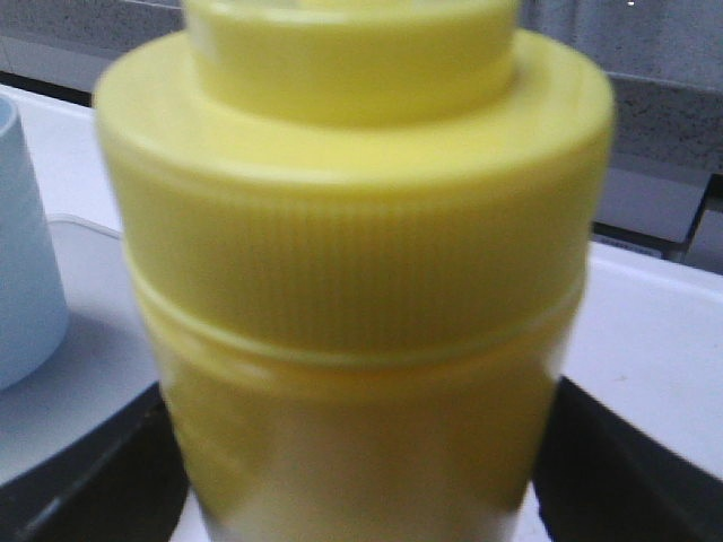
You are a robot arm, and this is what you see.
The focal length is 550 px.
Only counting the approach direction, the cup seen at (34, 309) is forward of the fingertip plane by 2.6 inches.
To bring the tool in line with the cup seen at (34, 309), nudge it left.
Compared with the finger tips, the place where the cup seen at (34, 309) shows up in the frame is higher.
